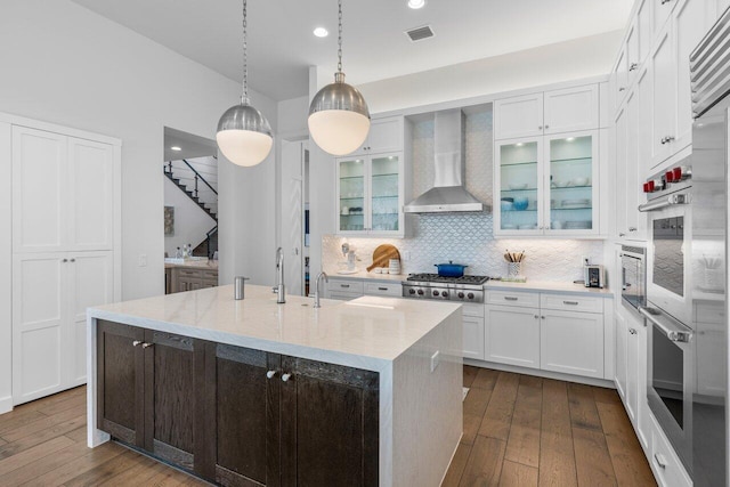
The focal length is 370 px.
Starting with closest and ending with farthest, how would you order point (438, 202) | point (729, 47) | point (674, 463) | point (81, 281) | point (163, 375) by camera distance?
point (729, 47)
point (674, 463)
point (163, 375)
point (81, 281)
point (438, 202)

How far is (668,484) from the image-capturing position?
1.71 meters

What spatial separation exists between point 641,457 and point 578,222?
2.05 m

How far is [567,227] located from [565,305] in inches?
30.3

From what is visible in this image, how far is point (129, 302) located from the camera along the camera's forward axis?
2.52 metres

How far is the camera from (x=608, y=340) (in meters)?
3.23

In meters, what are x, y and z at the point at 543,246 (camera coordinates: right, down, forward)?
(1.95, 0.04, 4.02)

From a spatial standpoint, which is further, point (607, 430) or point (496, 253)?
point (496, 253)

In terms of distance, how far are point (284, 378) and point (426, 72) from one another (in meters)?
4.19

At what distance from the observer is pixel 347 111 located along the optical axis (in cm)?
201

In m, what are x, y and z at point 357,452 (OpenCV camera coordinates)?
(-0.03, 0.84, 1.48)

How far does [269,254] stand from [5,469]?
3703mm

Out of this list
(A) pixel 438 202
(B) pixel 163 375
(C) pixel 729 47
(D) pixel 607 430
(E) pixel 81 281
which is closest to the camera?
(C) pixel 729 47

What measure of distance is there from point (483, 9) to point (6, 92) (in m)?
3.99

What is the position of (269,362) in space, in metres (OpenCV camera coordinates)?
(-0.44, 0.55, 1.71)

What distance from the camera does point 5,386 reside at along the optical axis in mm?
2809

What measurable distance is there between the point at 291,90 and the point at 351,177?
167cm

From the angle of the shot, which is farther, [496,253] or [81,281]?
[496,253]

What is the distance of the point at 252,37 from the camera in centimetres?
381

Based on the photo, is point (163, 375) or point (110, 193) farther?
point (110, 193)

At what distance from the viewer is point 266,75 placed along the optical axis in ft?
15.6

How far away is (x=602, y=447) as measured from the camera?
7.79 ft

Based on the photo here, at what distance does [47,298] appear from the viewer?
3053 millimetres
